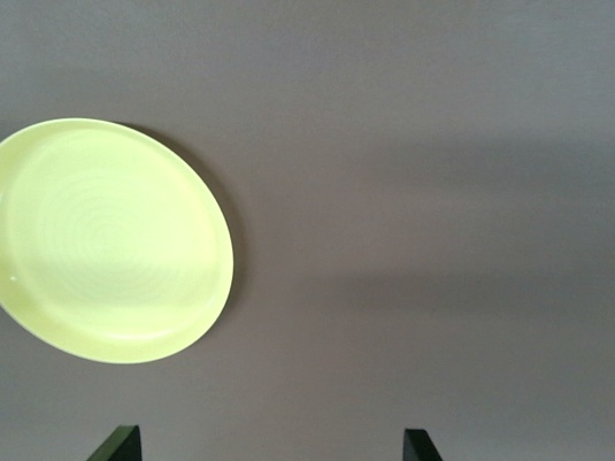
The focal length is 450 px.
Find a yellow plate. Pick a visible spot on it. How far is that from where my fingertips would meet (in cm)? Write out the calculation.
Where the fingertips would meet: pixel (277, 439), depth ≈ 16.4 cm
Yellow plate: pixel (100, 244), depth ≈ 32.8 cm
Ahead = object depth - fingertip depth = 32.8 - 16.4 = 16.4 cm
Right of the fingertips ≈ -14.2 cm
Down from the fingertips ≈ -8.5 cm
Distance = √(ahead² + right² + down²) = √(16.4² + (-14.2)² + (-8.5)²) = 23.3 cm
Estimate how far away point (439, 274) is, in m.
0.341
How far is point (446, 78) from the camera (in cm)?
28.2
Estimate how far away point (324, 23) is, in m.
0.270
